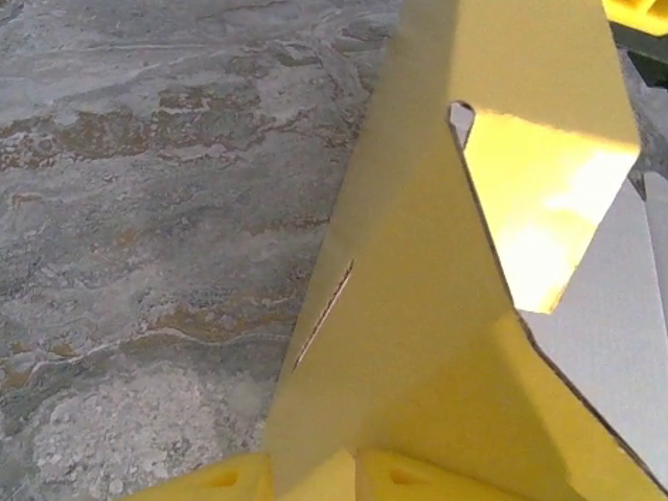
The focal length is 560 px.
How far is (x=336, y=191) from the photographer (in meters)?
0.252

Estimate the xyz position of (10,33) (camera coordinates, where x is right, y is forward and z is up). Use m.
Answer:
(-0.144, 0.241, 0.097)

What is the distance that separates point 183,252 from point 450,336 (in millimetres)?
151

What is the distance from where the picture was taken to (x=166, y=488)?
0.242 feet

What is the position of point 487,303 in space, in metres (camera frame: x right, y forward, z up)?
(0.018, 0.068, -0.006)

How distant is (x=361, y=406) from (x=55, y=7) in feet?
0.852

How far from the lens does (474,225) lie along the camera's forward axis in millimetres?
70

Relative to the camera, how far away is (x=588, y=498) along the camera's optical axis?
0.065 meters

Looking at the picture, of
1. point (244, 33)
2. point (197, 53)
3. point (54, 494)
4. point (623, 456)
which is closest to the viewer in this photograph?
point (623, 456)

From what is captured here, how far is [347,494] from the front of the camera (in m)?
0.097

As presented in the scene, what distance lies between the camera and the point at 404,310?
8.4 cm

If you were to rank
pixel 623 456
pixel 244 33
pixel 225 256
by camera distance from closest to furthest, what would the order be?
pixel 623 456 → pixel 225 256 → pixel 244 33

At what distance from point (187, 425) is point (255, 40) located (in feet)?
0.687

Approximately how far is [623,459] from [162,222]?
0.182m

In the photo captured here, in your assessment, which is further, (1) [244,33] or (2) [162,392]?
(1) [244,33]

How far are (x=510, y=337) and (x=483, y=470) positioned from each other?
2.1 centimetres

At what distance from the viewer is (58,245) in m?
0.191

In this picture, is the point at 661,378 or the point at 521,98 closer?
the point at 521,98

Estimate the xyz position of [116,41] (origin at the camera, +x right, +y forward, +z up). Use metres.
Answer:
(-0.103, 0.261, 0.099)

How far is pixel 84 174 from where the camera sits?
0.694 feet

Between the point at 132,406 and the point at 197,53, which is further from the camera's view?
the point at 197,53

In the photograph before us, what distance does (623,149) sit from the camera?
8.1 centimetres

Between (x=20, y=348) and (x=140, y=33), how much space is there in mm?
172
